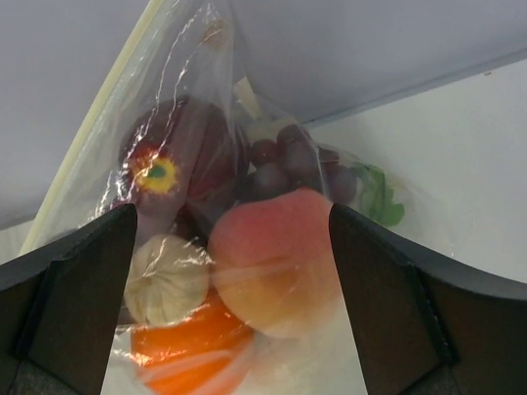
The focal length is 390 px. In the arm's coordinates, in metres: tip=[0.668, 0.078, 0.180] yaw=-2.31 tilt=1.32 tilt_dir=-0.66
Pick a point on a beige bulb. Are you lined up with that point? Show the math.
Beige bulb: pixel (169, 271)
Going straight down, the gripper lands at: (256, 237)
Error right in the image ~ -0.042 m
Error up in the image ~ -0.015 m
Image right, in the arm's axes = (cos(yaw), sin(yaw)) = (cos(-2.31), sin(-2.31)) = (-0.674, -0.739)
Image up, in the arm's axes = (-sin(yaw), cos(yaw)) = (0.739, -0.674)
Move = error right * image right + error up * image up = -0.042 * (-0.674, -0.739) + (-0.015) * (0.739, -0.674) = (0.017, 0.041) m
New position = tip + move = (0.668, 0.078) + (0.017, 0.041) = (0.685, 0.119) m
Distance to move = sqrt(0.017**2 + 0.041**2) = 0.044 m
Lined up (within 0.02 m)? 0.044 >= 0.02, so no
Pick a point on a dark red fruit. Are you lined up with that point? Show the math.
Dark red fruit: pixel (263, 152)
Going straight down, the gripper lands at: (256, 237)
Error right in the image ~ -0.002 m
Error up in the image ~ 0.059 m
Image right, in the arm's axes = (cos(yaw), sin(yaw)) = (cos(-2.31), sin(-2.31)) = (-0.674, -0.739)
Image up, in the arm's axes = (-sin(yaw), cos(yaw)) = (0.739, -0.674)
Move = error right * image right + error up * image up = -0.002 * (-0.674, -0.739) + 0.059 * (0.739, -0.674) = (0.045, -0.038) m
New position = tip + move = (0.668, 0.078) + (0.045, -0.038) = (0.713, 0.040) m
Distance to move = sqrt(0.045**2 + (-0.038)**2) = 0.059 m
Lined up (within 0.02 m)? 0.059 >= 0.02, so no
